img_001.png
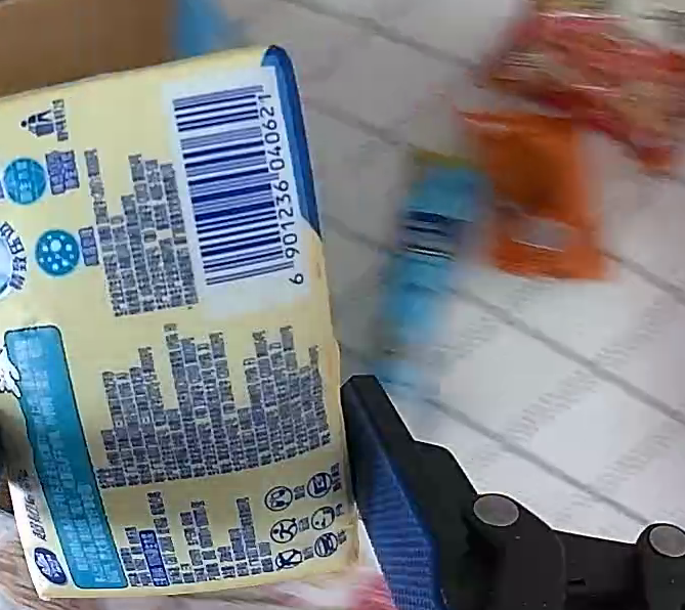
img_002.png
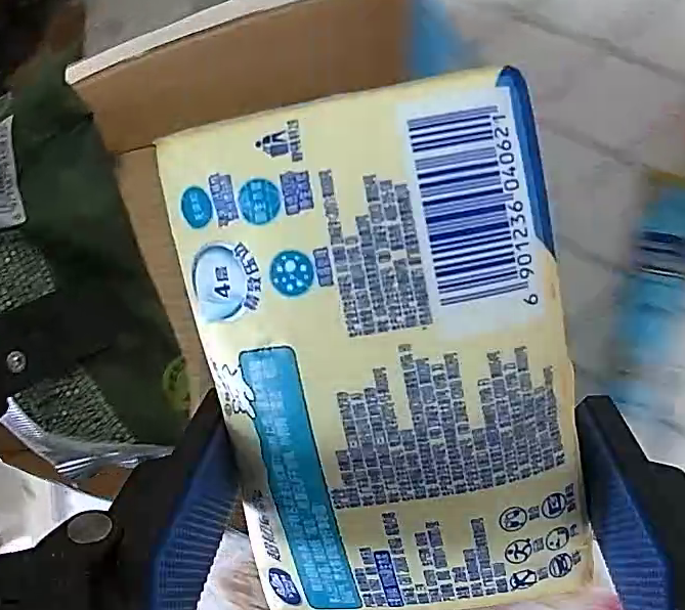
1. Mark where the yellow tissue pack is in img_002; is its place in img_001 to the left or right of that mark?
left
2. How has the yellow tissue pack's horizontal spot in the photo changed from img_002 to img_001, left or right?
left
